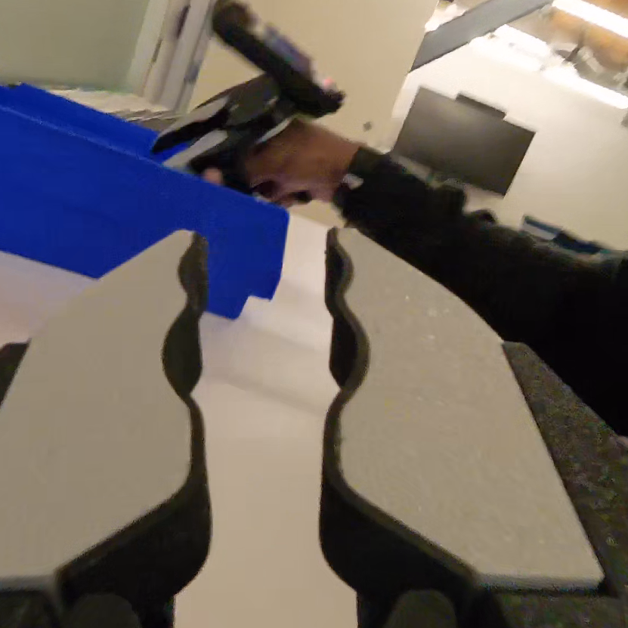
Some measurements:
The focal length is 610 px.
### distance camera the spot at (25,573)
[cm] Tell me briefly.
From where the picture was taken, the spot at (25,573) is about 6.2 cm away.

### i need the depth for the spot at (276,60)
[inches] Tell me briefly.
The spot at (276,60) lies at roughly 18.5 in from the camera.

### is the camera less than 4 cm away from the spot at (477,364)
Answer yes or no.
No

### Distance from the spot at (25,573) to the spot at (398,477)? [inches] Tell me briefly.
The spot at (25,573) lies at a distance from the spot at (398,477) of about 1.7 in.

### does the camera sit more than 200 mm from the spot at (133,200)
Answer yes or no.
Yes

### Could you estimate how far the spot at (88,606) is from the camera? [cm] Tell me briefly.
The spot at (88,606) lies at roughly 6.0 cm from the camera.

